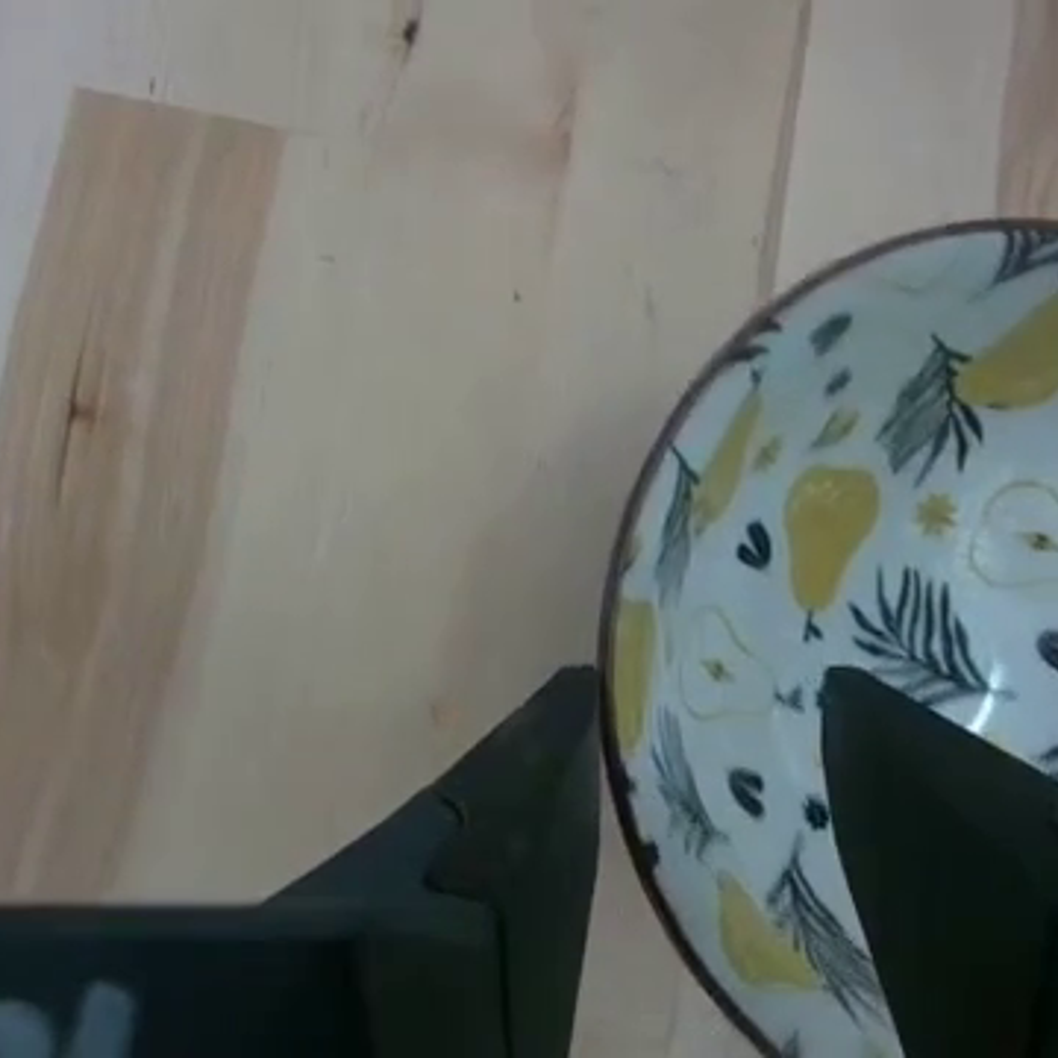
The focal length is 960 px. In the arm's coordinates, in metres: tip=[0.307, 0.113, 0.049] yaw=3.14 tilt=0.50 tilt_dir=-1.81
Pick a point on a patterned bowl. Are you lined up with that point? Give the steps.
Patterned bowl: pixel (1033, 486)
Where the gripper would land: (634, 681)
Offset right in the picture ≈ 0.056 m
Offset up in the picture ≈ 0.030 m
Picture right, in the arm's axes = (cos(yaw), sin(yaw)) = (cos(3.14), sin(3.14)) = (-1.000, 0.002)
Picture up, in the arm's axes = (-sin(yaw), cos(yaw)) = (-0.002, -1.000)
Move = offset right · picture right + offset up · picture up = 0.056 · (-1.000, 0.002) + 0.030 · (-0.002, -1.000) = (-0.056, -0.030) m
New position = tip + move = (0.307, 0.113) + (-0.056, -0.030) = (0.251, 0.083) m
Distance to move = √((-0.056)² + (-0.030)²) = 0.064 m
Lined up (within 0.02 m)? 0.064 ≥ 0.02, so no
